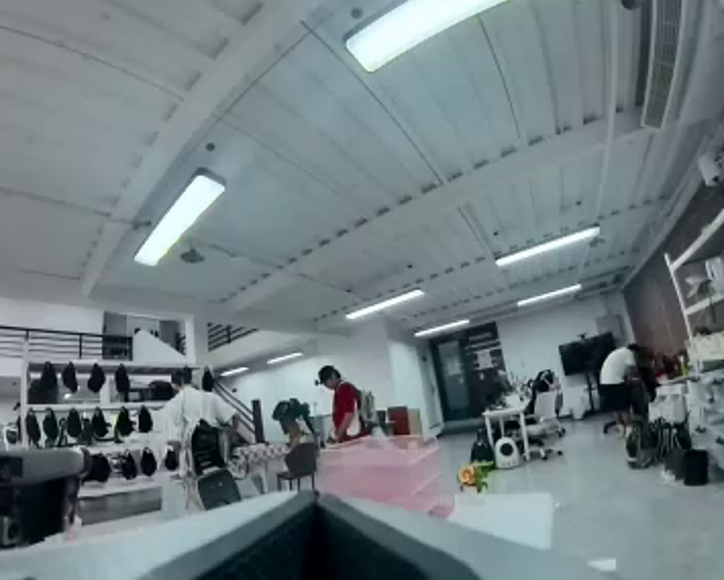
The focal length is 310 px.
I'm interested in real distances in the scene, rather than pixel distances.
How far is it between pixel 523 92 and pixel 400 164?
3.385ft

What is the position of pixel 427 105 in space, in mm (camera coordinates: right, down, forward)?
(447, -1229, 1982)

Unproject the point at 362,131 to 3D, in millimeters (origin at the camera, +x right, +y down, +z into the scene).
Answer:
(18, -1105, 2119)

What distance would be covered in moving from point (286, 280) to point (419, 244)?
1.68 m

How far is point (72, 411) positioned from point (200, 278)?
82.82 inches

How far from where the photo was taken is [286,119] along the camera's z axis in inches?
74.14

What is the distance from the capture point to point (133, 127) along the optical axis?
154.4 cm

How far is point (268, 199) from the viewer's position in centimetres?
255.4

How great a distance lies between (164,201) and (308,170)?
46.75 inches

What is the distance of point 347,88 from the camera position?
1775 millimetres

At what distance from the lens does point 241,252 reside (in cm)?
322.1

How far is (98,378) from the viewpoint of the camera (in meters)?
2.21

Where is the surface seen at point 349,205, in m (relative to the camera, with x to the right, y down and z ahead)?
(-0.105, -0.784, 2.880)

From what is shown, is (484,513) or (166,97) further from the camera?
(166,97)

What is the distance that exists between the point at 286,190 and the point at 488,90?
5.413 ft

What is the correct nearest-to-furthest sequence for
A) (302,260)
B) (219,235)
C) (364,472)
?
(364,472), (219,235), (302,260)

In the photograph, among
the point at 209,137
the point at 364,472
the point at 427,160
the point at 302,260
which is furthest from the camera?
the point at 302,260

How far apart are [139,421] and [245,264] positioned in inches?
82.06

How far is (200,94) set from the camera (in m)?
1.42

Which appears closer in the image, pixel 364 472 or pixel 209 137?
pixel 364 472

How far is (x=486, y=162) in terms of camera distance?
260.5 cm

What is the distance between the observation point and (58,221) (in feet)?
6.28

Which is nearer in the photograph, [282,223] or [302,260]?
[282,223]
